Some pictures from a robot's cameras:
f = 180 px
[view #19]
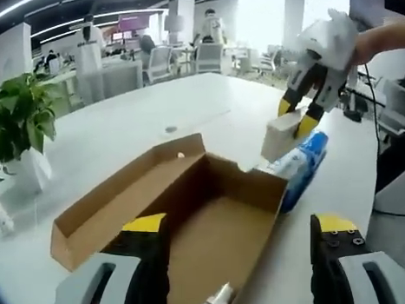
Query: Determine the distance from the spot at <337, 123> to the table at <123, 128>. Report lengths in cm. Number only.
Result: 81.0
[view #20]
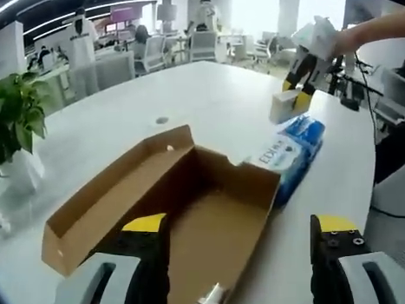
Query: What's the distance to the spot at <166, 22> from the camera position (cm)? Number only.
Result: 322.8
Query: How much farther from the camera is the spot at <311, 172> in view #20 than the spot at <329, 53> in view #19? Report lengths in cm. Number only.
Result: 19.6
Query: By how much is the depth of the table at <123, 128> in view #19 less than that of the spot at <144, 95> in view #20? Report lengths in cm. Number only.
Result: 13.8
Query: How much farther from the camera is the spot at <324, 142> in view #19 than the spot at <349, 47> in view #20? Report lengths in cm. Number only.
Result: 17.5
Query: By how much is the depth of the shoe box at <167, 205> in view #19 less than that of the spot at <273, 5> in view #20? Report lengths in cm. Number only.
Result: 314.4
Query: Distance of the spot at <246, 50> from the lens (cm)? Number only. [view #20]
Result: 386.7
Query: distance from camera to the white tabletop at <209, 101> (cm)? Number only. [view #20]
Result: 65.9
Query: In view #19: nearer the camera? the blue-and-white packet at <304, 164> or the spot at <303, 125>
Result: spot at <303, 125>
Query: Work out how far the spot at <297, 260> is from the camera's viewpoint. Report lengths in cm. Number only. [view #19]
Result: 22.4
